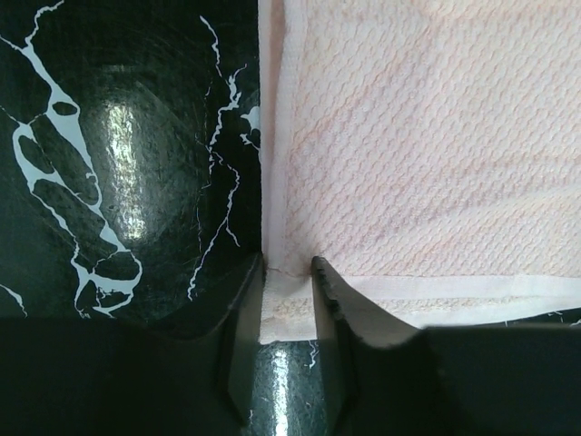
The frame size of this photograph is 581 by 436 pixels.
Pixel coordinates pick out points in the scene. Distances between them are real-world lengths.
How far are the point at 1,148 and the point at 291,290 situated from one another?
0.118m

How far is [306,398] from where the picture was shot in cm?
18.5

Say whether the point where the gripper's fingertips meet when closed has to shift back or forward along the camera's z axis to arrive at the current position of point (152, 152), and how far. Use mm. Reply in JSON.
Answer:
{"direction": "back", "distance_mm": 19}

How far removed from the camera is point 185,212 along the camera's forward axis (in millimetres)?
140

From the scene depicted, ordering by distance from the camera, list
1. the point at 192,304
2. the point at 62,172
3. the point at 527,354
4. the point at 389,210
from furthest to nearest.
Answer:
the point at 389,210 → the point at 62,172 → the point at 192,304 → the point at 527,354

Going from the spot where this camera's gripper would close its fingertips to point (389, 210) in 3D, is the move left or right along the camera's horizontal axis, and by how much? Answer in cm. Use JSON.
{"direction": "right", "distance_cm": 4.3}

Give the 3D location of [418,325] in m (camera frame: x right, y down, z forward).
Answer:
(0.063, 0.052, 0.177)

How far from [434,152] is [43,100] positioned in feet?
0.477

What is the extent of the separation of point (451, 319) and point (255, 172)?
0.407ft

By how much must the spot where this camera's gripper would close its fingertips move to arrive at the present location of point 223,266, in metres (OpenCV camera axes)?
(-0.027, 0.000, 0.002)

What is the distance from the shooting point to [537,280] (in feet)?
0.592

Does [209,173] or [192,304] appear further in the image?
[209,173]

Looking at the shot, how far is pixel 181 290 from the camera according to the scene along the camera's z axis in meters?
0.150

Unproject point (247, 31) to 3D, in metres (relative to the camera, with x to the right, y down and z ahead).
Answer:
(-0.016, -0.067, 0.124)

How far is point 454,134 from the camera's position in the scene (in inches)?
5.69

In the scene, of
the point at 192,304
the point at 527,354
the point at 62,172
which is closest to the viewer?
the point at 527,354

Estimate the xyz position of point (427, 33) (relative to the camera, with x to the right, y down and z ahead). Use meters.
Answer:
(0.050, -0.070, 0.130)

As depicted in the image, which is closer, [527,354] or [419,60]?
[527,354]

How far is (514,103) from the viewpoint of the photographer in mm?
146

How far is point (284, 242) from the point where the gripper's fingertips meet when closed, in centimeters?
1.1

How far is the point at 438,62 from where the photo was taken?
0.438 feet

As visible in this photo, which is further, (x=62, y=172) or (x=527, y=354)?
(x=62, y=172)

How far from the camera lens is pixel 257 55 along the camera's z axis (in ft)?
0.417

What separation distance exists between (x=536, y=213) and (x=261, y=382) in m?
0.156

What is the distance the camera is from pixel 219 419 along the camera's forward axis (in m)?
0.071

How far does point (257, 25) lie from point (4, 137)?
95 mm

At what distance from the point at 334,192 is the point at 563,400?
4.60 inches
